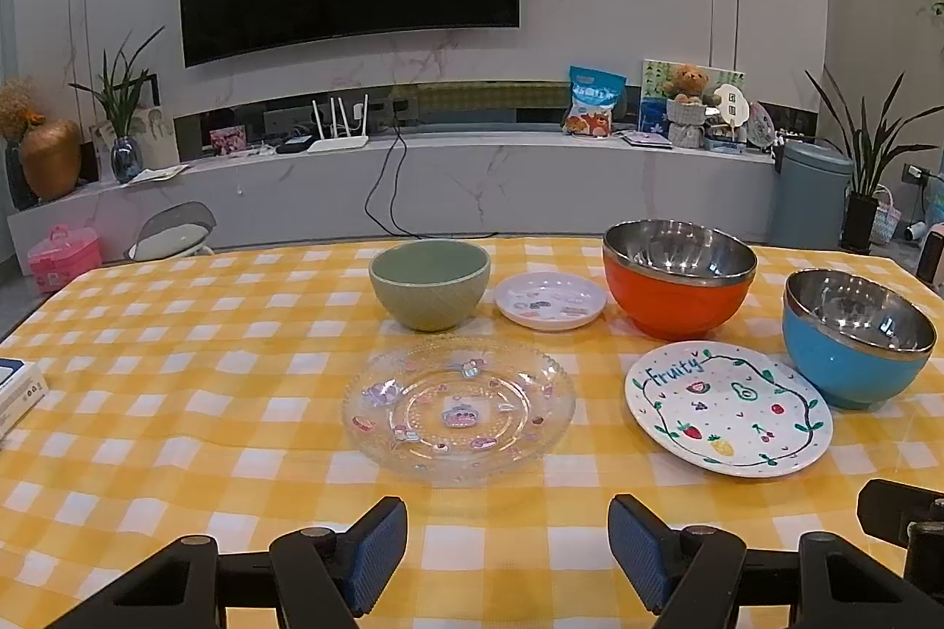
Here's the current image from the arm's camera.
Would tapping the grey bin at <811, 182> from the left move it closer to the middle of the image?
No.
If you stood behind the camera looking the way it points, which hand would be on the side of the white patterned plate at <725, 407>: right or left?
Right.
Was the camera aimed too far right to have the grey bin at <811, 182> centred?
No.
